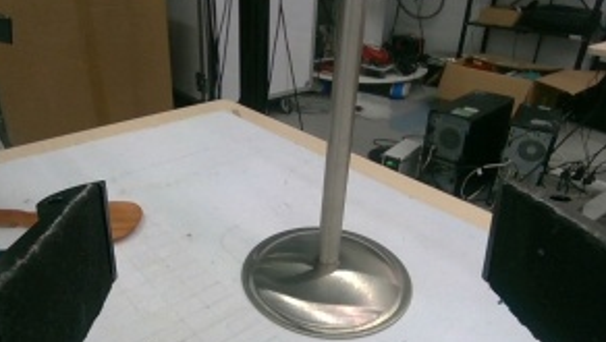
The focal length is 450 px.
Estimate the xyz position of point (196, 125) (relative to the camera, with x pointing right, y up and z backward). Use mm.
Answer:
(-178, 75, -734)

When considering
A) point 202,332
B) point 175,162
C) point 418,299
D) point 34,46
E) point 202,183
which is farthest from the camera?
point 34,46

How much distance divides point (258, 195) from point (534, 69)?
2822 millimetres

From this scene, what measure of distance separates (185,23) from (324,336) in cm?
241.3

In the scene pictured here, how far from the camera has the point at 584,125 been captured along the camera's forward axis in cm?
260.4

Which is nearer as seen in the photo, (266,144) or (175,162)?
(175,162)

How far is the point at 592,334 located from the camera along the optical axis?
0.075m

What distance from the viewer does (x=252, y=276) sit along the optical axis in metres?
0.385

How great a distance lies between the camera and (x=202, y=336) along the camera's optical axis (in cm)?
32.5

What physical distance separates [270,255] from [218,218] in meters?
0.092

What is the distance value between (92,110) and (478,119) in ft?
5.477

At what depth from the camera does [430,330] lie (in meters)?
0.352

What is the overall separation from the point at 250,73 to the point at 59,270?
1565 millimetres

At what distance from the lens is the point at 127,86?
2114 mm

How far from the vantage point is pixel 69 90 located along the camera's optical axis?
77.15 inches

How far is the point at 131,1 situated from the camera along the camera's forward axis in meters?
1.991

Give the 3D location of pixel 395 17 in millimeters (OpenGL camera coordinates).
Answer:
(732, 1241, -3803)

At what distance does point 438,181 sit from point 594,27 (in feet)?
5.971

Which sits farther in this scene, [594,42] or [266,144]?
[594,42]

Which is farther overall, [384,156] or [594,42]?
[594,42]

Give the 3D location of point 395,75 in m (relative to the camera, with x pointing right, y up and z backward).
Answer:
(0.613, 0.645, -3.176)

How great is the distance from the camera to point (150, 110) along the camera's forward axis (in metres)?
2.227

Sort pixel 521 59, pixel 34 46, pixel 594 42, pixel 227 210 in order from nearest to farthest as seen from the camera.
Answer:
pixel 227 210 → pixel 34 46 → pixel 594 42 → pixel 521 59
